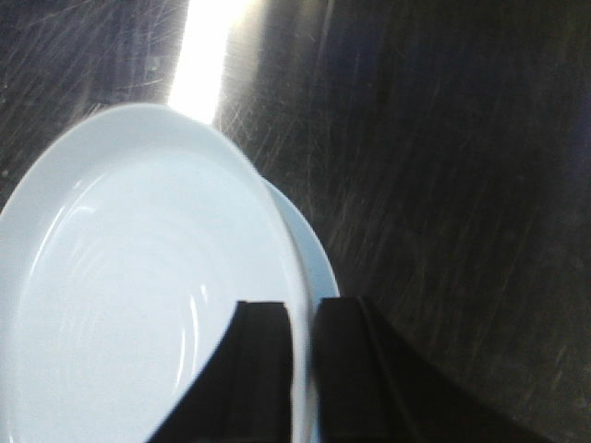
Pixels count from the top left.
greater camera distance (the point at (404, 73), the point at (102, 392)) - The point at (404, 73).
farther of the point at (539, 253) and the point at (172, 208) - The point at (539, 253).
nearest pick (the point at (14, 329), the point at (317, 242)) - The point at (14, 329).
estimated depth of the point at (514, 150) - 0.228 m.
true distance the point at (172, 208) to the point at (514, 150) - 0.167 m.
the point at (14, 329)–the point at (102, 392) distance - 0.050 m.
